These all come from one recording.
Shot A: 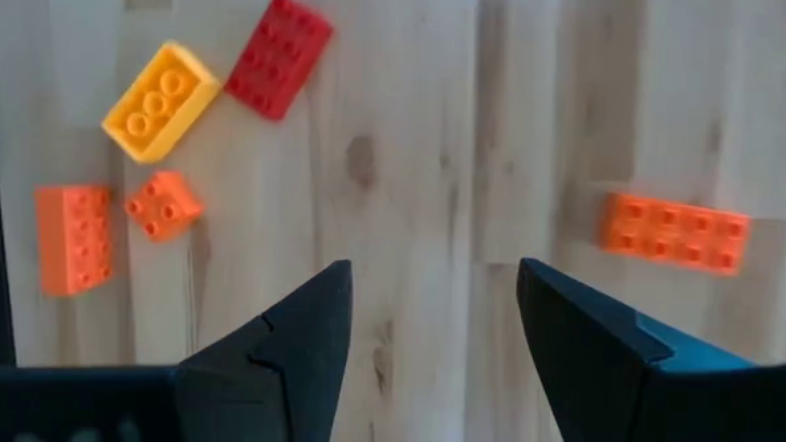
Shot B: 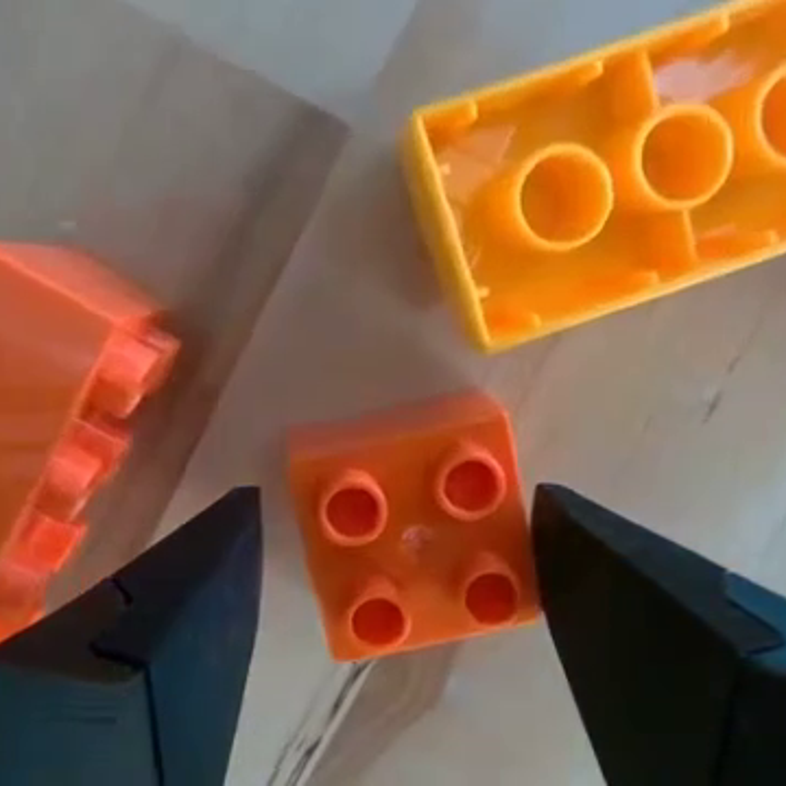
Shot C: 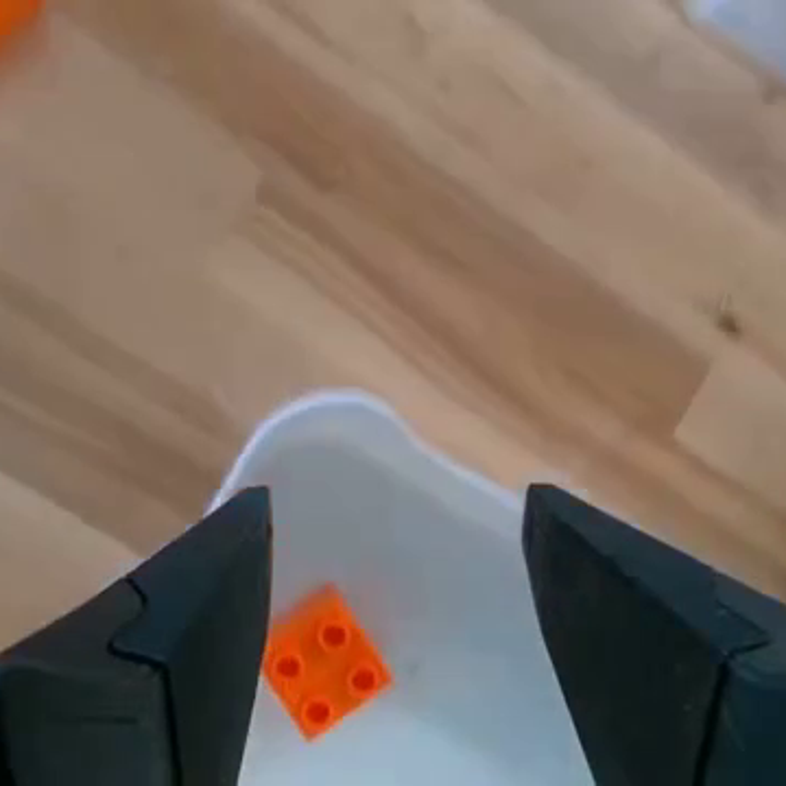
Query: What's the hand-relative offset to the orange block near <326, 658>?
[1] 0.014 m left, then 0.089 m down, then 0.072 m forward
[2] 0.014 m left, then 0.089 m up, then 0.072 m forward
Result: 1
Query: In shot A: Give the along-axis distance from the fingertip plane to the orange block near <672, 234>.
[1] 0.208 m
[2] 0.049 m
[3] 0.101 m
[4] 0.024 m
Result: 3
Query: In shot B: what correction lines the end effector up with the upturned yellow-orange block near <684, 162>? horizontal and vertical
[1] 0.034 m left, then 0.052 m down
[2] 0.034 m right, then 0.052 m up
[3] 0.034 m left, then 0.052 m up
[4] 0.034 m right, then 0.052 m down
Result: 2
